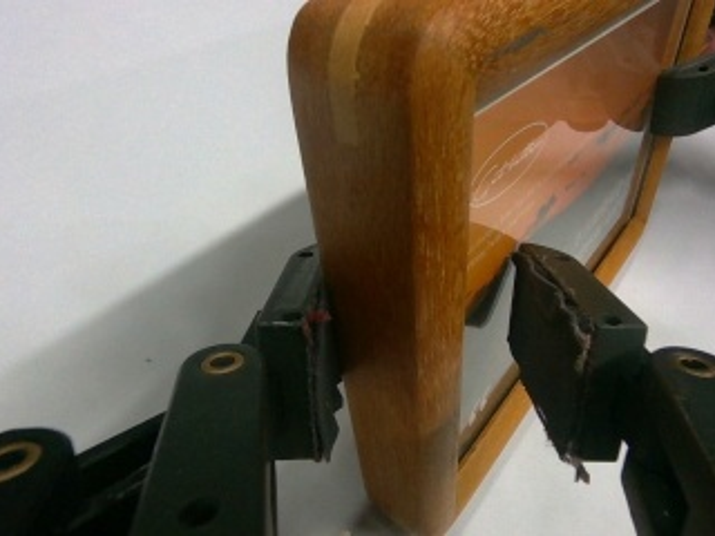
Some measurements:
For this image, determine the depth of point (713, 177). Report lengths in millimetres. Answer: approximately 271 mm
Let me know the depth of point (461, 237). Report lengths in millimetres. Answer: approximately 65 mm
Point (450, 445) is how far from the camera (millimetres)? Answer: approximately 89 mm
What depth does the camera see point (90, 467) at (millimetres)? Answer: approximately 63 mm
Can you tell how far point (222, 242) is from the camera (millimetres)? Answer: approximately 165 mm
